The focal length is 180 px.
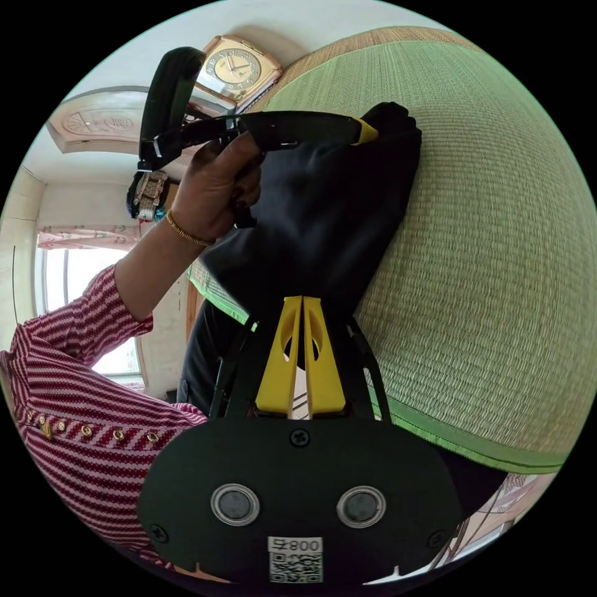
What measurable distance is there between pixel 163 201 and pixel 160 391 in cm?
339.7

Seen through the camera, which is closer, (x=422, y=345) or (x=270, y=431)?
(x=270, y=431)

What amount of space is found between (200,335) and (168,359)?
3310 mm

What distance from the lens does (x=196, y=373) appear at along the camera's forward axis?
357 millimetres

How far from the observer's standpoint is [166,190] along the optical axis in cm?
141.5

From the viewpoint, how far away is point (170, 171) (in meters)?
1.303

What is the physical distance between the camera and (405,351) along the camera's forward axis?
15.6 centimetres

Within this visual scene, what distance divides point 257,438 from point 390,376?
164 mm

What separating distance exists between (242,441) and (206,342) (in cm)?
41.9

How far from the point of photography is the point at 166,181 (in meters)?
1.368

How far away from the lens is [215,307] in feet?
1.454

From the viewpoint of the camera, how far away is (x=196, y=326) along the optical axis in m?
0.434

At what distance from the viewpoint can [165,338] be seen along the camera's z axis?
2.520 m

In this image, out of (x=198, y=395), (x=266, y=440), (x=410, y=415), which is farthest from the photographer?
(x=198, y=395)

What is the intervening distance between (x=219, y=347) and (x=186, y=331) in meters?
3.117

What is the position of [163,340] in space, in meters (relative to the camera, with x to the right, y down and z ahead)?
(-2.460, 0.676, 2.502)

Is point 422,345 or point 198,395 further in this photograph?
point 198,395

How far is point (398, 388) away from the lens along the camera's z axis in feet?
0.512

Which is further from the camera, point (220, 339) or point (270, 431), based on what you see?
point (220, 339)

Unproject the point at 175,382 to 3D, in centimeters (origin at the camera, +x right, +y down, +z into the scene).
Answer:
(-251.7, 159.8, 275.3)

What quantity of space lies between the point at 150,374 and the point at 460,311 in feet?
13.140

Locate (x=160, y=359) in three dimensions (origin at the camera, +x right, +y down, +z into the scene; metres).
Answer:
(-2.619, 1.058, 2.517)

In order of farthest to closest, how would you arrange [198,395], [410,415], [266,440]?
[198,395] > [410,415] > [266,440]
